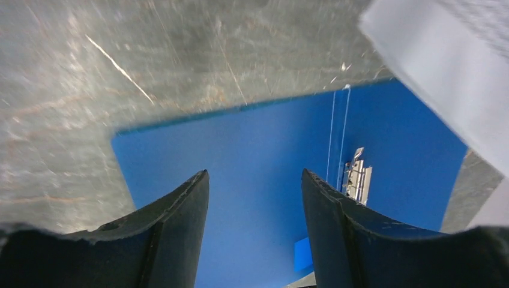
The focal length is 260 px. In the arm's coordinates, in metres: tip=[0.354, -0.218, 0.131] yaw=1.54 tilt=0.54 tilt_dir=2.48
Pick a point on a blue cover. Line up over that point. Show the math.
Blue cover: pixel (255, 144)
Where the gripper would land: (213, 111)
Error right in the picture ≈ 0.043 m
Error up in the picture ≈ -0.044 m
Picture right, in the arm's axes = (cos(yaw), sin(yaw)) = (cos(1.54), sin(1.54)) = (0.031, 1.000)
Picture up, in the arm's axes = (-sin(yaw), cos(yaw)) = (-1.000, 0.031)
Move = error right × picture right + error up × picture up = 0.043 × (0.031, 1.000) + (-0.044) × (-1.000, 0.031) = (0.045, 0.042) m
Goal = tip + move = (0.354, -0.218) + (0.045, 0.042) = (0.399, -0.176) m
Distance to move = √(0.045² + 0.042²) = 0.062 m
Lined up before moving (within 0.02 m)? 0.062 ≥ 0.02, so no
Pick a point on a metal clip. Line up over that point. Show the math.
Metal clip: pixel (356, 181)
Where the gripper would land: (213, 111)
Error right in the picture ≈ 0.189 m
Error up in the picture ≈ -0.121 m
Picture right, in the arm's axes = (cos(yaw), sin(yaw)) = (cos(1.54), sin(1.54)) = (0.031, 1.000)
Picture up, in the arm's axes = (-sin(yaw), cos(yaw)) = (-1.000, 0.031)
Move = error right × picture right + error up × picture up = 0.189 × (0.031, 1.000) + (-0.121) × (-1.000, 0.031) = (0.127, 0.185) m
Goal = tip + move = (0.354, -0.218) + (0.127, 0.185) = (0.481, -0.033) m
Distance to move = √(0.127² + 0.185²) = 0.224 m
Lined up before moving (within 0.02 m)? 0.224 ≥ 0.02, so no
